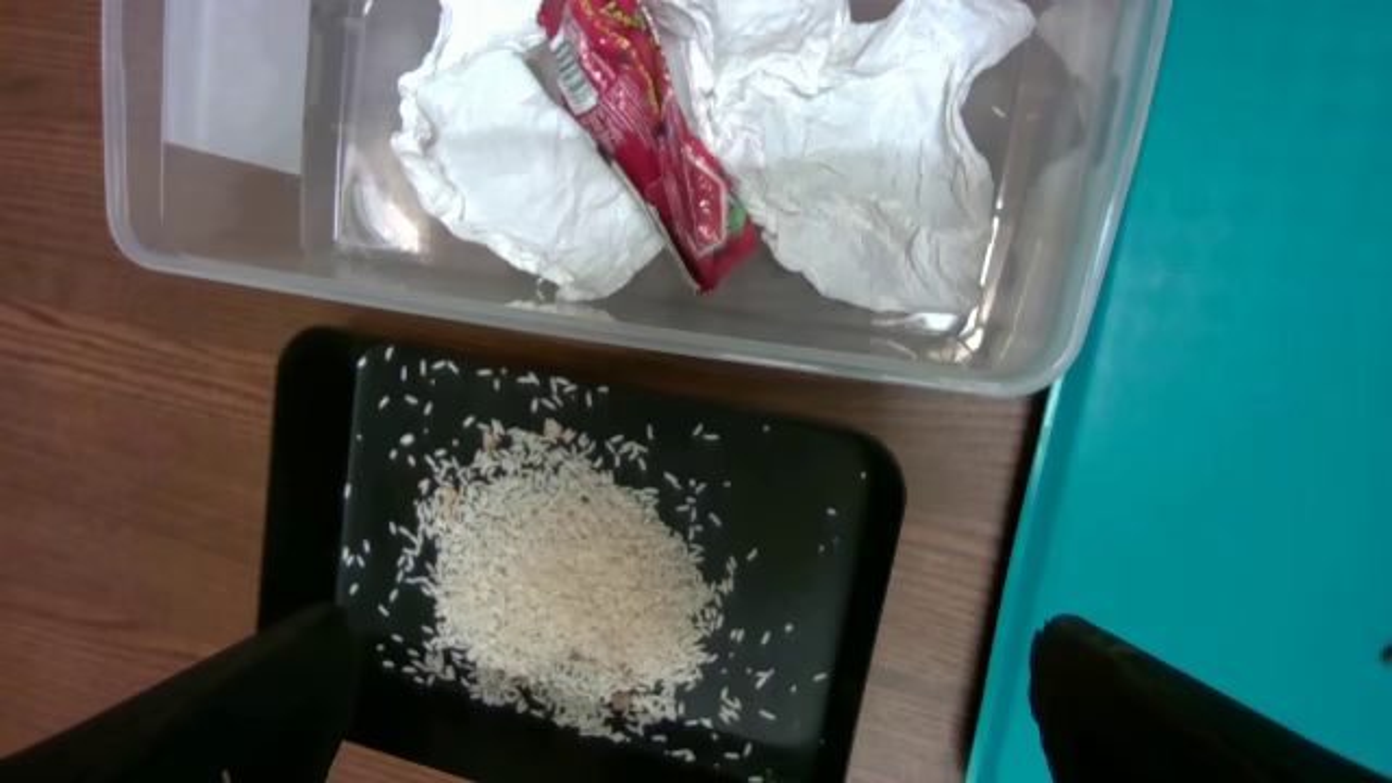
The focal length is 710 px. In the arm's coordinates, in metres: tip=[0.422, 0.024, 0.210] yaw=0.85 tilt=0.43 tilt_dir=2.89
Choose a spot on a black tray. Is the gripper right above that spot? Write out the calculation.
Black tray: pixel (799, 468)
Where the gripper would land: (794, 435)
Error right in the image ~ 0.002 m
Error up in the image ~ -0.014 m
Image right, in the arm's axes = (cos(yaw), sin(yaw)) = (cos(0.85), sin(0.85)) = (0.660, 0.751)
Image up, in the arm's axes = (-sin(yaw), cos(yaw)) = (-0.751, 0.660)
Move = error right * image right + error up * image up = 0.002 * (0.660, 0.751) + (-0.014) * (-0.751, 0.660) = (0.012, -0.008) m
Goal = tip + move = (0.422, 0.024) + (0.012, -0.008) = (0.434, 0.016) m
Distance to move = sqrt(0.012**2 + (-0.008)**2) = 0.014 m
Lined up (within 0.02 m)? 0.014 < 0.02, so yes
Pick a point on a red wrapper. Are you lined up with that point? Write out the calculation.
Red wrapper: pixel (612, 66)
Where the gripper would land: (794, 435)
Error right in the image ~ -0.070 m
Error up in the image ~ 0.145 m
Image right, in the arm's axes = (cos(yaw), sin(yaw)) = (cos(0.85), sin(0.85)) = (0.660, 0.751)
Image up, in the arm's axes = (-sin(yaw), cos(yaw)) = (-0.751, 0.660)
Move = error right * image right + error up * image up = -0.070 * (0.660, 0.751) + 0.145 * (-0.751, 0.660) = (-0.155, 0.043) m
Goal = tip + move = (0.422, 0.024) + (-0.155, 0.043) = (0.267, 0.067) m
Distance to move = sqrt((-0.155)**2 + 0.043**2) = 0.161 m
Lined up (within 0.02 m)? 0.161 >= 0.02, so no
